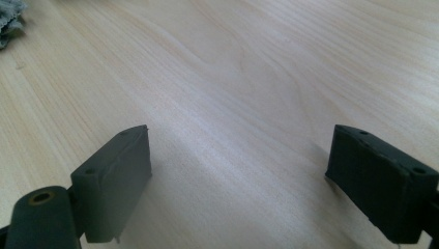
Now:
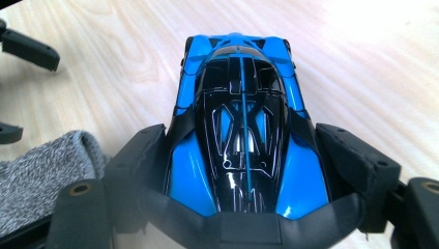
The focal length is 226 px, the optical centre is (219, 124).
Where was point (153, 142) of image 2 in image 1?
on the gripper
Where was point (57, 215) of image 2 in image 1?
on the gripper
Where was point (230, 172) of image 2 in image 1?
out of view
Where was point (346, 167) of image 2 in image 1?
on the gripper
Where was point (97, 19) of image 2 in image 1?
out of view
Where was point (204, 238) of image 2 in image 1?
on the gripper
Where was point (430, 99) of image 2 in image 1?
out of view
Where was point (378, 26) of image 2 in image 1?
out of view
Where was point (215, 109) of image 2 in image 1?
out of view
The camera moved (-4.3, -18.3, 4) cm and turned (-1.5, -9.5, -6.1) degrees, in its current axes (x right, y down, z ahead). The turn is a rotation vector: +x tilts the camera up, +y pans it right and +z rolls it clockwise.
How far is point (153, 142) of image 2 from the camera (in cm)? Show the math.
In image 1: it moves with the camera, so can't triangulate
Estimated depth ≈ 8.1 cm
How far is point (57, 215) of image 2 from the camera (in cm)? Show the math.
In image 1: it moves with the camera, so can't triangulate
Estimated depth ≈ 5.2 cm
